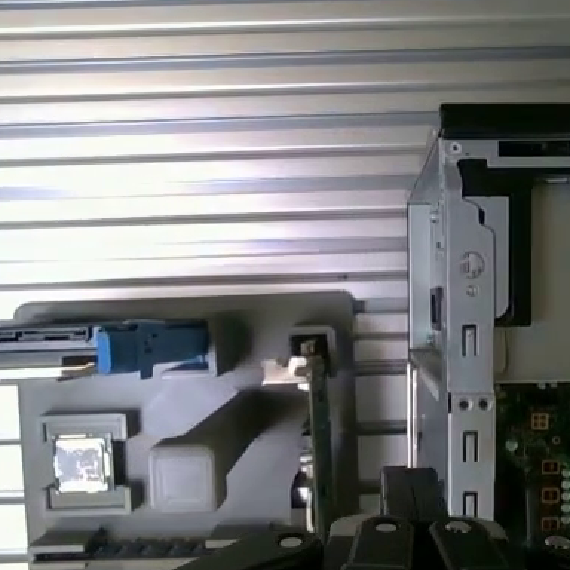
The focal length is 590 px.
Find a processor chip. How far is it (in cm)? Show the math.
Position in the image: (80, 459)
Endpoints: (54, 464), (112, 464)
Apparent span = 112 - 54 = 58 px
Actual span ≈ 3.6 cm
Distance from the camera = focal length * actual span / apparent span = 590 * 3.6 / 58 = 36.6 cm
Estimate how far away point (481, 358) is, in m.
0.208
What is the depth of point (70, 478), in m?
0.363
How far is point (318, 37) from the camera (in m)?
0.368
